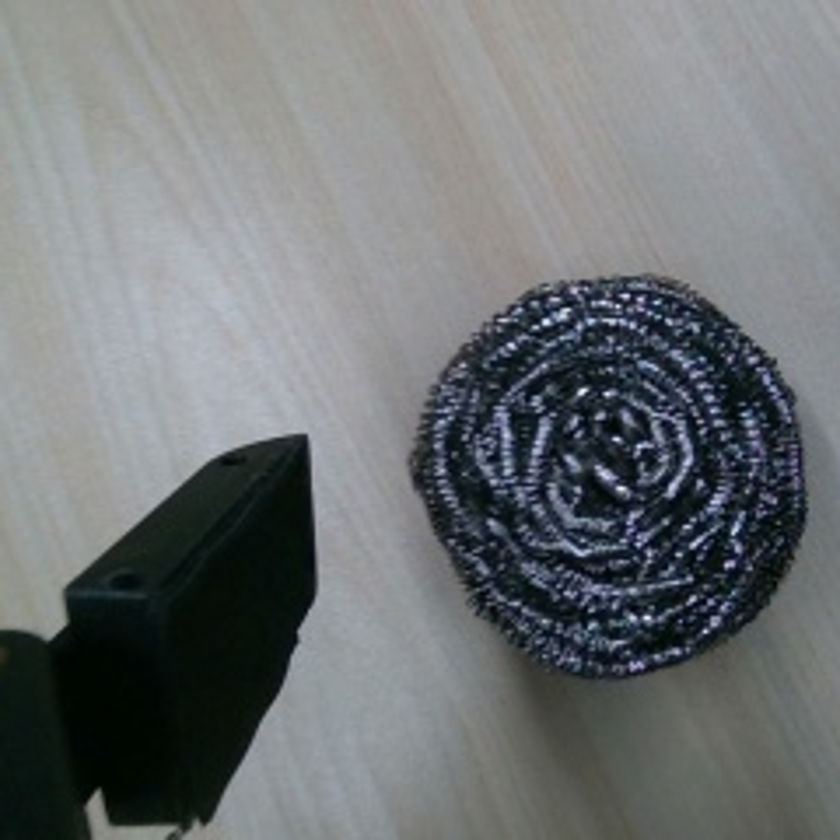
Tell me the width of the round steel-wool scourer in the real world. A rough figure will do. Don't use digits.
Five centimetres.
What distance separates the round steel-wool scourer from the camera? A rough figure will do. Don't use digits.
Eleven centimetres.
